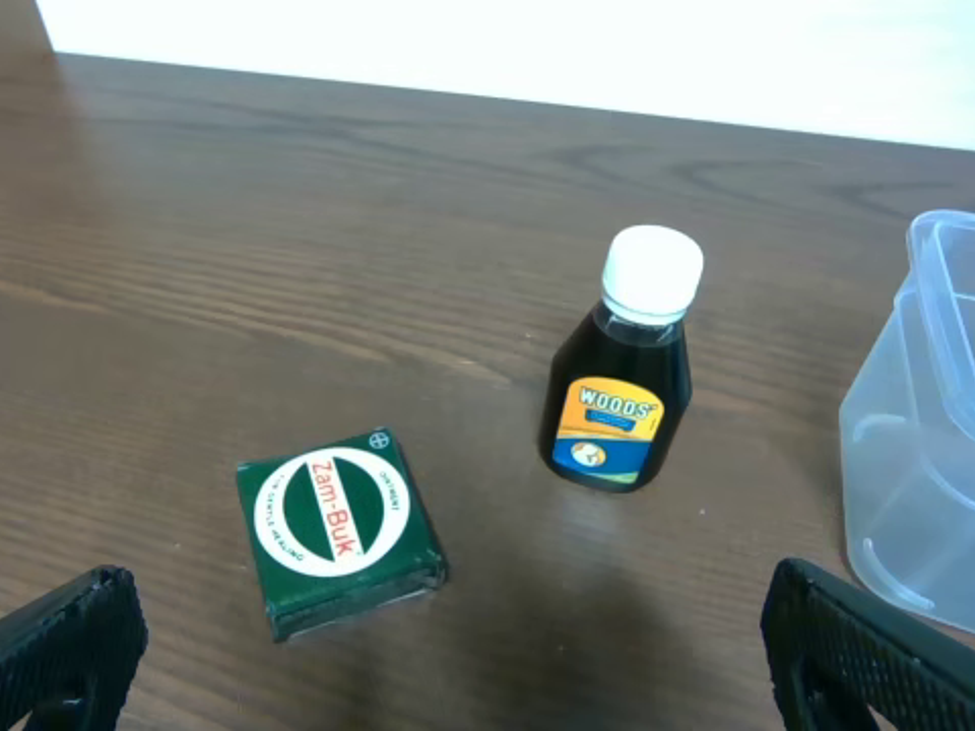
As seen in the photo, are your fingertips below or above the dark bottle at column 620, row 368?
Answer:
below
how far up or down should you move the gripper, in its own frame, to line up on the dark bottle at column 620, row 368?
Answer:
down: 1.3 inches
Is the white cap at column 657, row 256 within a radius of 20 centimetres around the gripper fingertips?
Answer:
yes
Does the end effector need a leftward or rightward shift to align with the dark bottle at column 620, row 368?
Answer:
right
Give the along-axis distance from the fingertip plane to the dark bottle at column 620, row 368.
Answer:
5.6 inches
